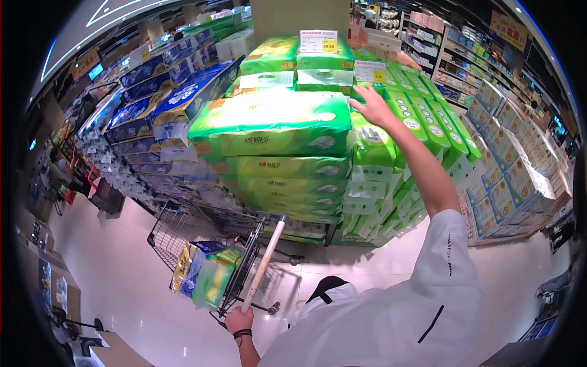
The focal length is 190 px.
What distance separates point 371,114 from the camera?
0.424m

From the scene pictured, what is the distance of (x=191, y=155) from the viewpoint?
0.628 m

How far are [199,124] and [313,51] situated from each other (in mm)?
512

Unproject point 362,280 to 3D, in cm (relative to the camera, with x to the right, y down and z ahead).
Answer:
(53.7, 75.7, 142.6)

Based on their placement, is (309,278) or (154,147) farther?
(309,278)

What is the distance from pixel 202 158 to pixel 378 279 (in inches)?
61.65

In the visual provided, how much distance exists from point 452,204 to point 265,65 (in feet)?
2.443

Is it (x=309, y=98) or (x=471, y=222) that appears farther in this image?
(x=471, y=222)

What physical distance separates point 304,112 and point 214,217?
1.312 metres

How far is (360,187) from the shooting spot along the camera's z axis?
0.692 meters

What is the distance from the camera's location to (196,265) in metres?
0.584

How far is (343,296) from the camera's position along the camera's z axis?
1.838 feet

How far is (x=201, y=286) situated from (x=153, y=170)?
2.504 ft

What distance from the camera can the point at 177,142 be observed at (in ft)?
1.997

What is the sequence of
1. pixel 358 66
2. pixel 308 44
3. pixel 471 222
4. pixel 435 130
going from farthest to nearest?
pixel 471 222 → pixel 358 66 → pixel 308 44 → pixel 435 130

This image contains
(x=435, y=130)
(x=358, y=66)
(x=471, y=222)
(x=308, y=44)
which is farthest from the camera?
(x=471, y=222)

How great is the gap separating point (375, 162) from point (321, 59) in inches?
16.91

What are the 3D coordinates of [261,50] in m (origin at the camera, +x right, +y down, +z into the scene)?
(-0.177, -0.643, 0.665)

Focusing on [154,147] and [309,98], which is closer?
[309,98]

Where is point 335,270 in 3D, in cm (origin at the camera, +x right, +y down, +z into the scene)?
(30.6, 67.7, 150.3)

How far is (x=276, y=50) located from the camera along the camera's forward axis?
646mm

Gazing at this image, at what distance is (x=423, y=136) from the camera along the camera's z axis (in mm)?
496

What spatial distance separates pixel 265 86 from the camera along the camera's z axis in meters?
0.647
